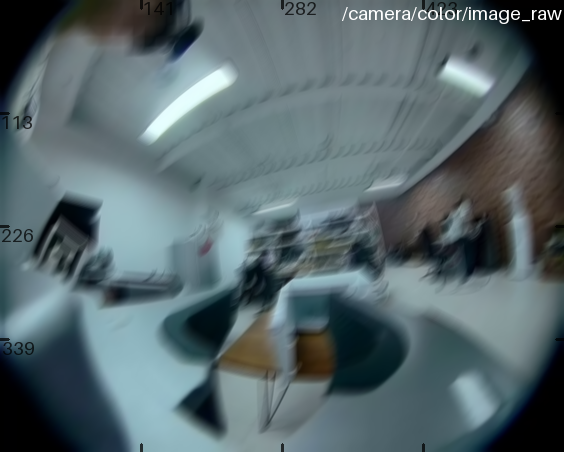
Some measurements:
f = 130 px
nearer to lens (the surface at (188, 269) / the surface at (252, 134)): The surface at (188, 269).
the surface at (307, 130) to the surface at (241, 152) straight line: 4.5 feet.
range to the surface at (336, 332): 0.2 feet.
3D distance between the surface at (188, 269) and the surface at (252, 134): 8.4 feet.
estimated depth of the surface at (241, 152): 8.1 feet.
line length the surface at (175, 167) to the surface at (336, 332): 11.6 feet.
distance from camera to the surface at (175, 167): 7.7 feet.
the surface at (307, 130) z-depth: 7.2 feet.
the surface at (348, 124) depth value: 6.8 feet.
